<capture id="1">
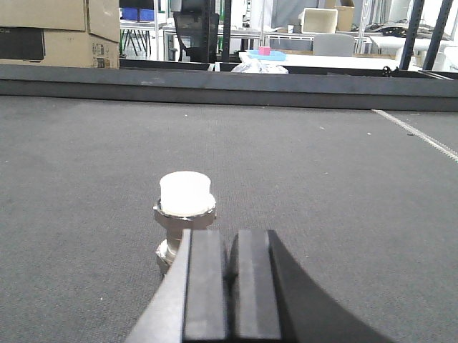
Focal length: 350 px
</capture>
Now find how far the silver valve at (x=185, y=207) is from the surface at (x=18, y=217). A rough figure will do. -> 254 millimeters
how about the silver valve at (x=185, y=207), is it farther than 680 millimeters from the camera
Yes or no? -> No
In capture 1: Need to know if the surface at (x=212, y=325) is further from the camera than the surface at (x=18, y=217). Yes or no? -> No
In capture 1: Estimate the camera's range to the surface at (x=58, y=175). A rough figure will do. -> 522 millimeters
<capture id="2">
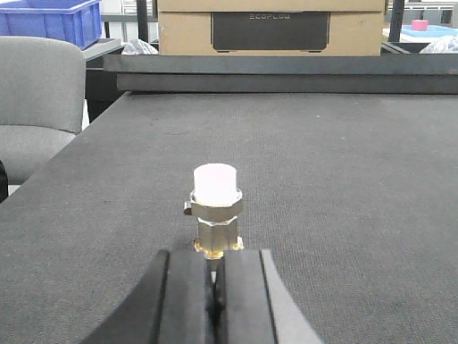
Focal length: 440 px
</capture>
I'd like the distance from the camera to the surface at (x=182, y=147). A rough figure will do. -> 627 millimeters
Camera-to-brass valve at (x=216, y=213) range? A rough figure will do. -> 322 millimeters
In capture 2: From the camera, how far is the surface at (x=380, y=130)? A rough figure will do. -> 709 millimeters
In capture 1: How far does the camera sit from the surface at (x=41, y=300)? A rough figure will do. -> 302 millimeters
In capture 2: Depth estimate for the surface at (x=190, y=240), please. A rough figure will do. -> 407 millimeters
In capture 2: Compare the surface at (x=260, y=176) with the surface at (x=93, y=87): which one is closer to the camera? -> The surface at (x=260, y=176)
